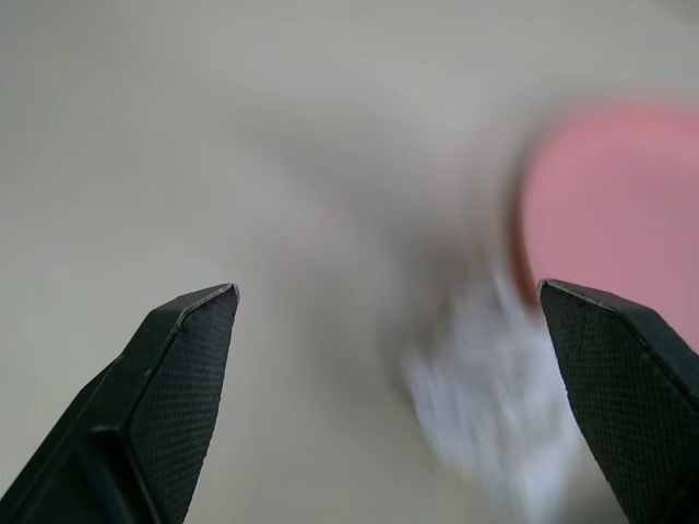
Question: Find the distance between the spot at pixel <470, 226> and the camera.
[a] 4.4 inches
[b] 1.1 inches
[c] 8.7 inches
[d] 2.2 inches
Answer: [c] 8.7 inches

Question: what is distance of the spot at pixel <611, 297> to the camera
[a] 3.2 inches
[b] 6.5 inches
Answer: [a] 3.2 inches

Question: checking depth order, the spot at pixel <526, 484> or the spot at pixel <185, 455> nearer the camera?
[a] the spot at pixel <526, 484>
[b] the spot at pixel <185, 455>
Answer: [b] the spot at pixel <185, 455>

